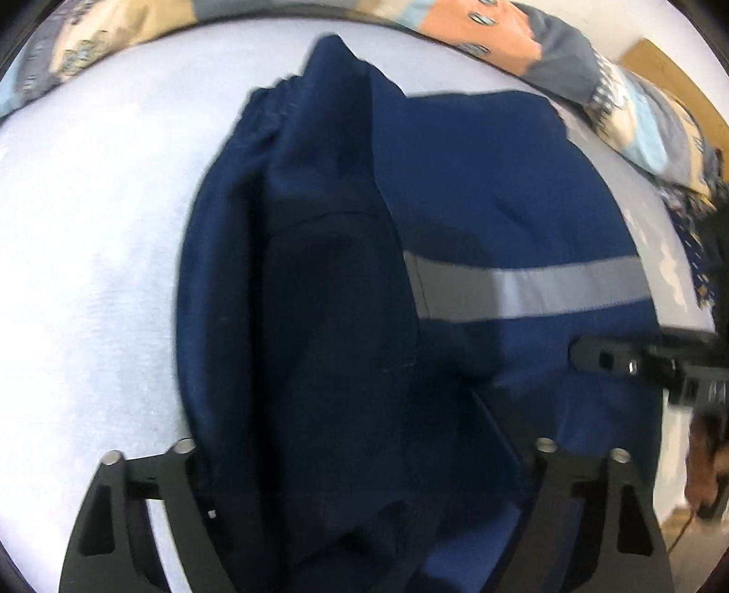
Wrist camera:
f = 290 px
Question: From the camera, how far is the spot at pixel (351, 388), in cm? Roughly is fine.
Answer: It's roughly 9 cm from the lens.

Question: Which is closer: the spot at pixel (263, 180), the navy garment at (485, 191)?
Answer: Pretty sure it's the spot at pixel (263, 180).

Question: I need to know if the spot at pixel (433, 235) is closer than 6 cm to the camera.
Answer: no

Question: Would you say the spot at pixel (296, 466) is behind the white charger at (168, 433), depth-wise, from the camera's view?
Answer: I'd need a view that shows the white charger, and this one doesn't.

